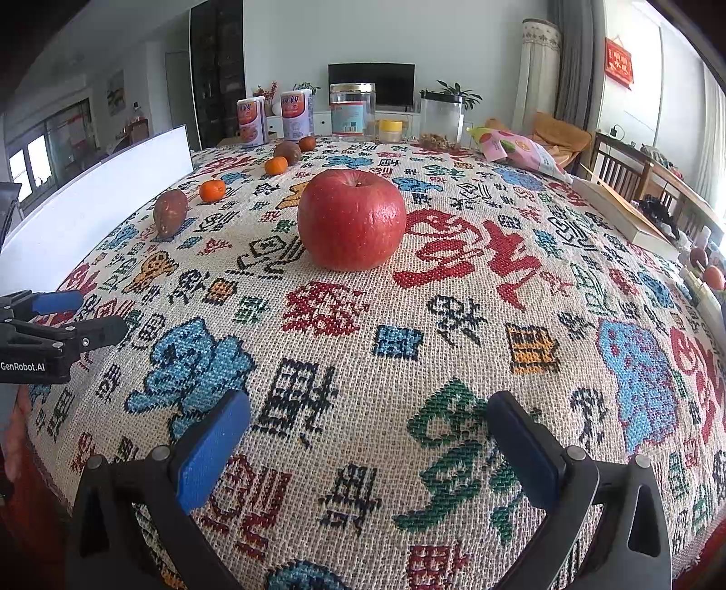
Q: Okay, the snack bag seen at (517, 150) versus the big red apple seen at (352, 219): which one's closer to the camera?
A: The big red apple is closest.
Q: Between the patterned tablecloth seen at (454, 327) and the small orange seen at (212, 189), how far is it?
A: Approximately 29.0 centimetres.
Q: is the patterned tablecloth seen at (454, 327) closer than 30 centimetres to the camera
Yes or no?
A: Yes.
